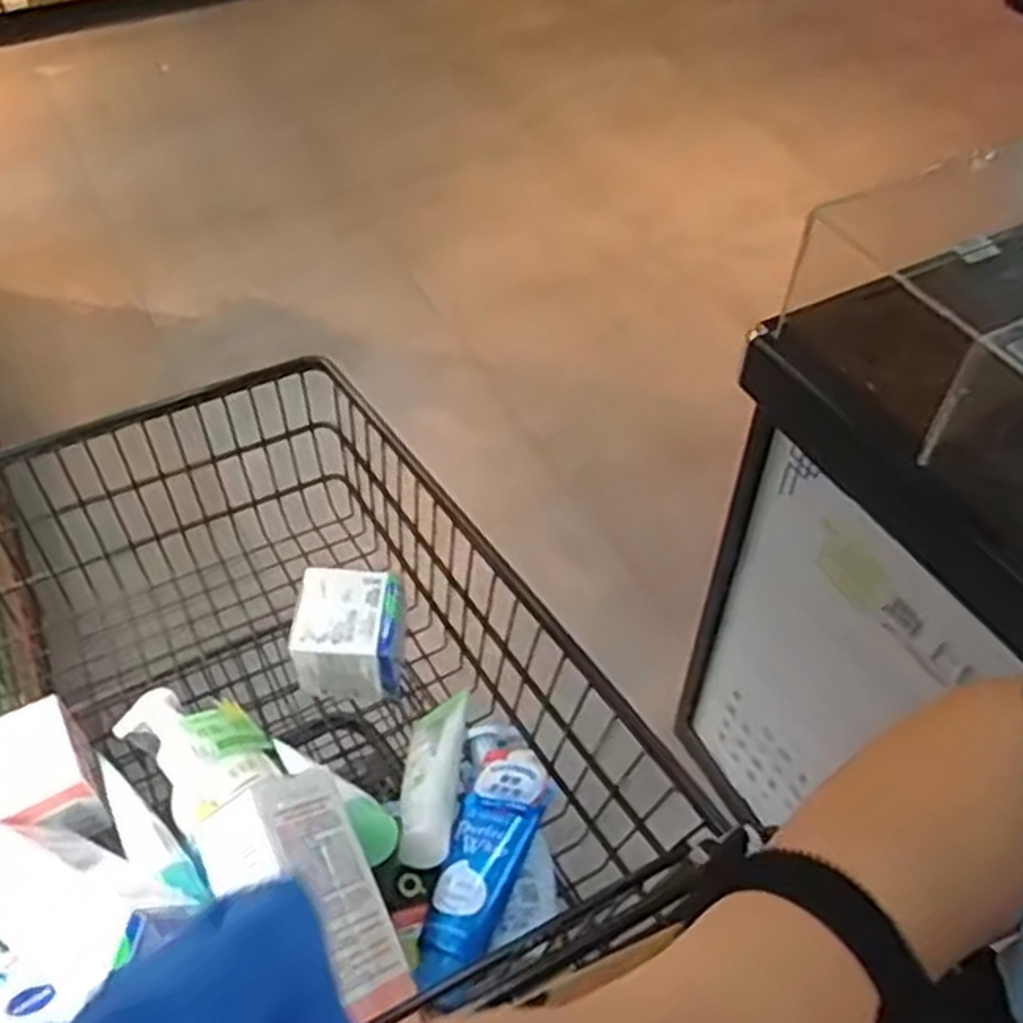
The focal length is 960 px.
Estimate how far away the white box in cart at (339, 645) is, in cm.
78.9
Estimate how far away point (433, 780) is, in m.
0.69
